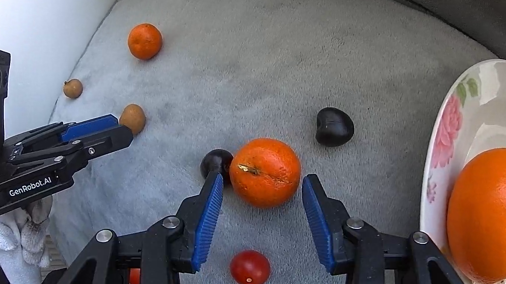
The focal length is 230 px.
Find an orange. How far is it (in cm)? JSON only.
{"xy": [265, 167], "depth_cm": 11.9}
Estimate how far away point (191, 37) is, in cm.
20.6
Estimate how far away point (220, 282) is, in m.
0.130
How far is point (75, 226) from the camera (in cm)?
17.9
